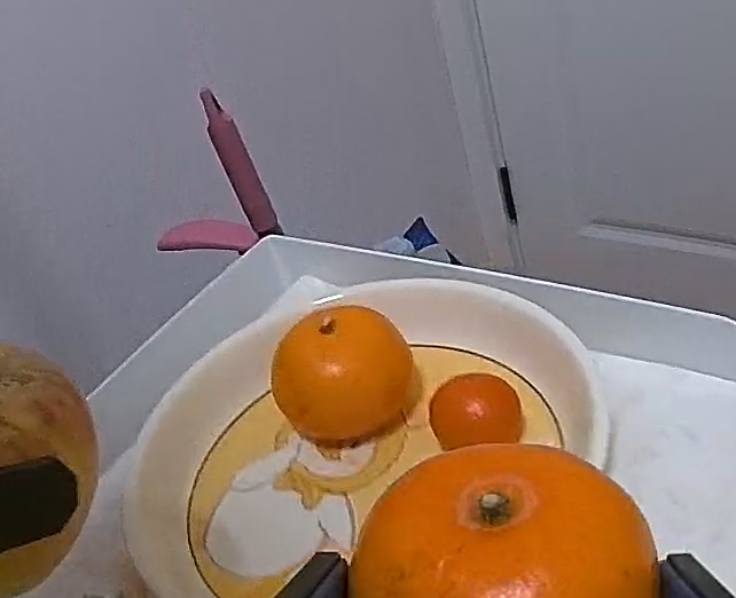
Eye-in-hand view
what is distance of the point at <241, 298> to the camera
(A) 46 cm (B) 75 cm

A

Work out which of the point at <491, 223> and the point at <697, 105> is closer to the camera.
(A) the point at <697, 105> (B) the point at <491, 223>

A

distance from camera to the point at <84, 466>?
(A) 44 cm (B) 196 cm (C) 21 cm (D) 93 cm

C

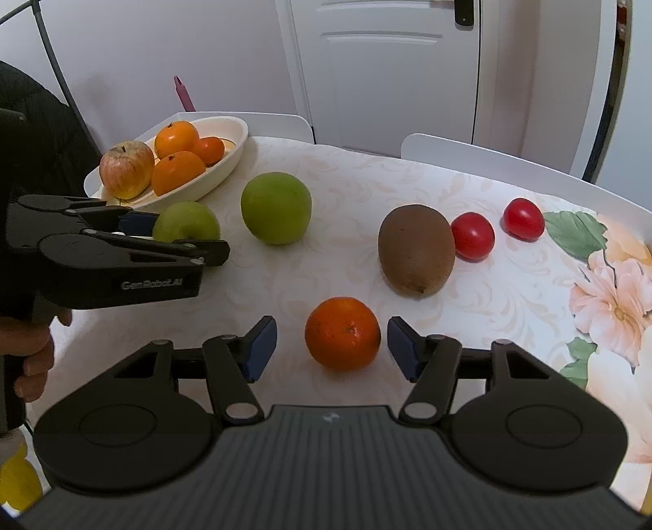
what is distance of the point at <204, 136> to the camera
(A) 67 cm (B) 21 cm (C) 38 cm (D) 119 cm

C

Work out which of the point at <571, 236> and the point at <223, 95> is closer to the camera.
(A) the point at <223, 95> (B) the point at <571, 236>

B

distance from camera to the point at <196, 75>?
(A) 85 cm (B) 130 cm

A

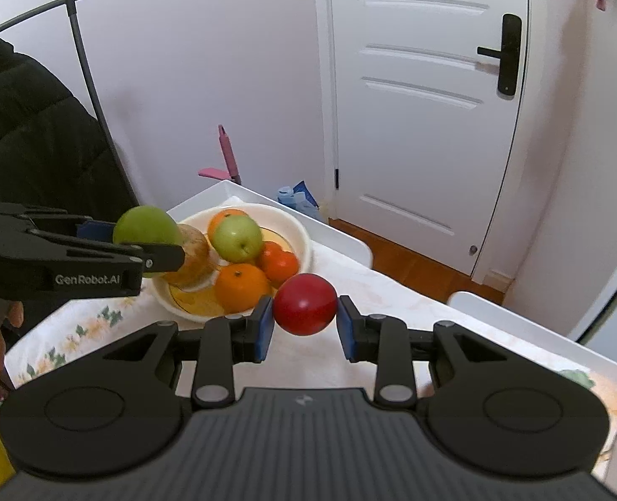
what is distance of the point at <167, 179> to the camera
(A) 51 cm (B) 89 cm (C) 29 cm

B

Work out which of the point at <326, 364> and the point at <113, 308> is closer to the camera.
(A) the point at <326, 364> (B) the point at <113, 308>

A

distance from camera to the point at <387, 152>?
(A) 86 cm (B) 125 cm (C) 40 cm (D) 58 cm

B

